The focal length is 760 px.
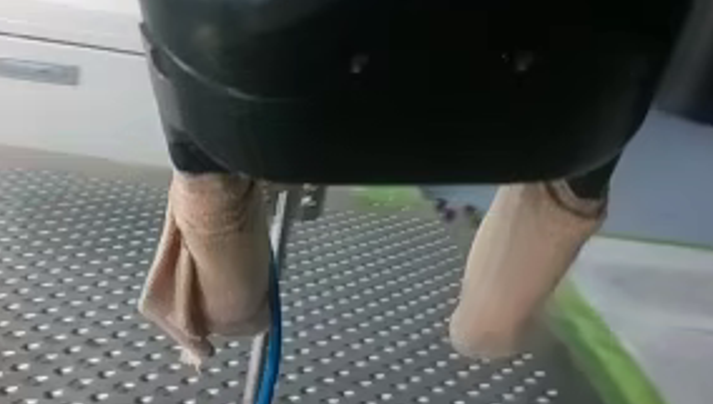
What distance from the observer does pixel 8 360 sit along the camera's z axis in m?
0.36

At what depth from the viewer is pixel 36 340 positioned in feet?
1.25

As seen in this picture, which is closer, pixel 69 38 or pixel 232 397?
pixel 232 397

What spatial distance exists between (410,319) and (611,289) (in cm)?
21.4

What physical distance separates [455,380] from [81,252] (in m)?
0.25

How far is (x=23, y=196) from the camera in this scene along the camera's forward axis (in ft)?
1.84

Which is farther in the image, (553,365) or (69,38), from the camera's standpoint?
(69,38)

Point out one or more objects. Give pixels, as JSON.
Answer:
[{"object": "thin metal post", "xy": [274, 242]}, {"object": "blue cable", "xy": [272, 370]}]

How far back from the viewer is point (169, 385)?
366mm

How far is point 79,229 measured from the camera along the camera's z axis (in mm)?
524

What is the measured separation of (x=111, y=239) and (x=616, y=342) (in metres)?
0.35

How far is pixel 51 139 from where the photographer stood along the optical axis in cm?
107.0

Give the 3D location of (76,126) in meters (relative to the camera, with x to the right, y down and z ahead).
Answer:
(-0.395, -0.106, 1.075)

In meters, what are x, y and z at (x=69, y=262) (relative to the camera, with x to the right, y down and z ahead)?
(-0.181, 0.038, 0.475)

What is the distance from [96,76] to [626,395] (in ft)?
2.84

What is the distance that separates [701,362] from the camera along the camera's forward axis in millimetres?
525

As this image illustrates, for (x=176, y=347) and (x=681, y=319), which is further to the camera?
(x=681, y=319)

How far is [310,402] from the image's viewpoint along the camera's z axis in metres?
0.37
